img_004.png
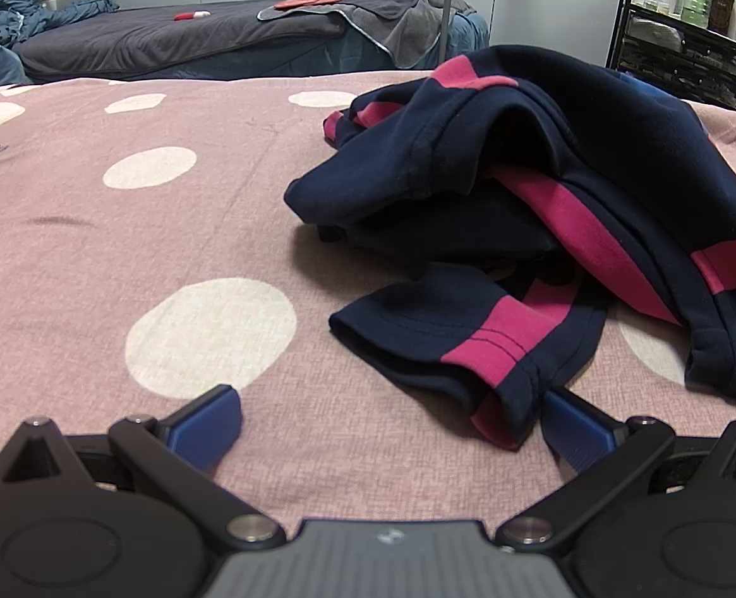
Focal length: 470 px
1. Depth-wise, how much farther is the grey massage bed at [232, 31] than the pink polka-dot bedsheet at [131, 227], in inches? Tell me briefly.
23.0 inches farther.
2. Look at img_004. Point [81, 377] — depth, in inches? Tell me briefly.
Depth: 5.7 inches.
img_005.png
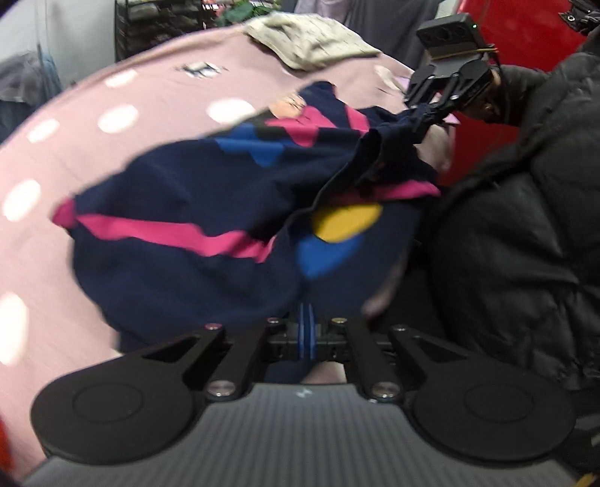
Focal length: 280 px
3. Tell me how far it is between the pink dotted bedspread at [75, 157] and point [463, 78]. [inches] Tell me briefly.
About 19.2 inches apart.
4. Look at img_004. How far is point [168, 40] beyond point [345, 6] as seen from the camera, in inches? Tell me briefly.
5.4 inches behind.
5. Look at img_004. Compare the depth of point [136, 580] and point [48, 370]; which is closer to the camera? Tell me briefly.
Point [136, 580].
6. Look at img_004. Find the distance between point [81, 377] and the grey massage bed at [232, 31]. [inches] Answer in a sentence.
My estimate is 35.1 inches.
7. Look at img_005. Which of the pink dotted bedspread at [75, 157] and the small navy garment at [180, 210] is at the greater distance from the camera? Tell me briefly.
Probably the pink dotted bedspread.
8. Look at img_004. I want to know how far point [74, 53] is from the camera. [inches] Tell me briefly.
Roughly 37.6 inches from the viewpoint.
